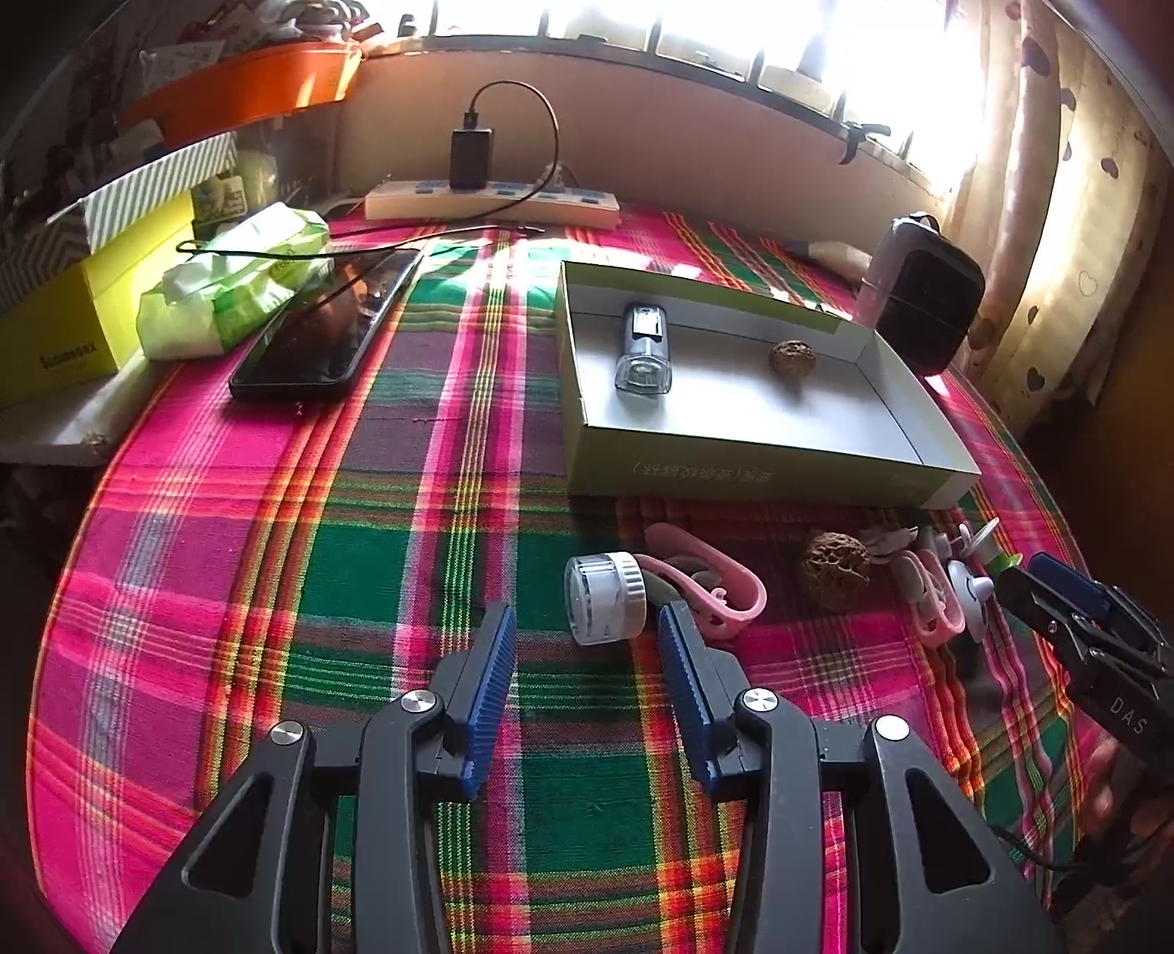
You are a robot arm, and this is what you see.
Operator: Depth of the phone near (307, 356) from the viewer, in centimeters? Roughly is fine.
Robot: 19 cm.
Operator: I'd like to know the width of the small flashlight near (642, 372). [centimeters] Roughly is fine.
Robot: 2 cm.
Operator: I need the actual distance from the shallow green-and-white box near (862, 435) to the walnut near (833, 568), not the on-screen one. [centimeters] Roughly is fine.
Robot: 14 cm.
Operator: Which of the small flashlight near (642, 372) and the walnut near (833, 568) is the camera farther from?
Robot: The small flashlight.
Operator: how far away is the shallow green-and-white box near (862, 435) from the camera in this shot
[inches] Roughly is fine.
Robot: 10 in.
